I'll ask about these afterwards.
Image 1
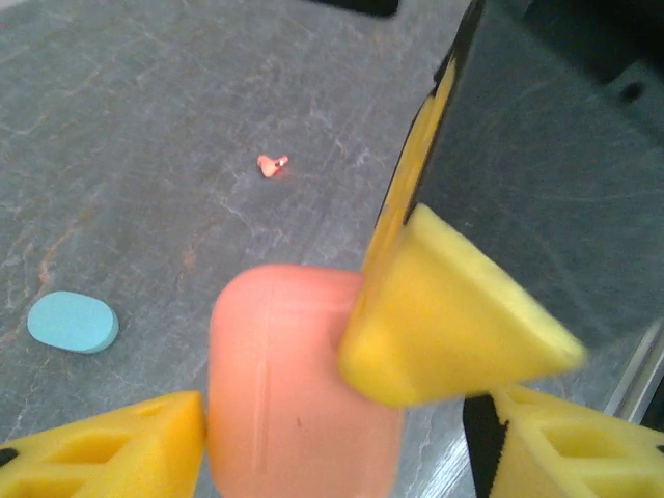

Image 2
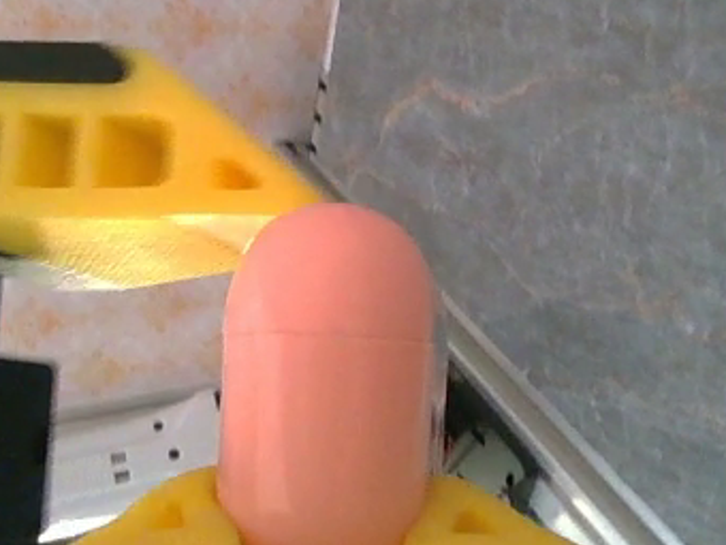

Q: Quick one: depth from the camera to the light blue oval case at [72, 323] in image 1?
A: 11.8 in
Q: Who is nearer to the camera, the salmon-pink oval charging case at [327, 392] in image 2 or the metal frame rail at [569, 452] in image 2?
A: The salmon-pink oval charging case
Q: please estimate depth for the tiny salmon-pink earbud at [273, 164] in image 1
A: 15.7 in
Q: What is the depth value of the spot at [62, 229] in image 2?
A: 4.5 in
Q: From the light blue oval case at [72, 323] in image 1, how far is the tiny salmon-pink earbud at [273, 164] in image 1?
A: 8.6 in
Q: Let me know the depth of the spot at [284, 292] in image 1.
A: 3.3 in
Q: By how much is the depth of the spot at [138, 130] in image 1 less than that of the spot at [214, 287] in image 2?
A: 17.4 in
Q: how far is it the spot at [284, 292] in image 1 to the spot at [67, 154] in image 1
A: 15.1 in
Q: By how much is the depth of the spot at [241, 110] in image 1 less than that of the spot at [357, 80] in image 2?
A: 7.5 in
